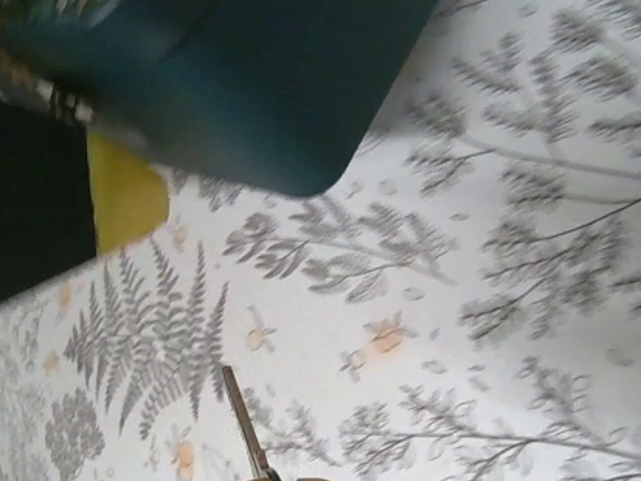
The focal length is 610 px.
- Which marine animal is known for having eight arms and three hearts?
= The octopus.
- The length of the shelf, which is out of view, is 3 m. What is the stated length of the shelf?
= The stated length of the shelf is 3 m.
- What's the depth to pixel x=548, y=107, in meters? Just the number.
= 0.170
- Straight-line distance, the point at pixel x=242, y=48 to pixel x=55, y=30, in meters? Just the number.
= 0.042
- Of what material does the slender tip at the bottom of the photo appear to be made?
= It appears to be made of metal.
- Checking: how far is pixel x=334, y=427 from pixel x=419, y=174, in meters? Just the number.
= 0.089
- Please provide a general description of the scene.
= The photo shows a pale surface printed with grey plant motifs and small orange-tinted figures. A large dark teal object with a rounded corner occupies the top left, with a black area and a yellow piece beside it. A thin, metallic-looking tip extends upward from the bottom edge.
- Compute the depth of the point at pixel x=242, y=48 in camera coordinates. Measure in meters. Just the number.
= 0.136
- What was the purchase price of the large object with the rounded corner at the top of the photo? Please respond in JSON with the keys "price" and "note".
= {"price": null, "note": "The price cannot be determined from the photo."}
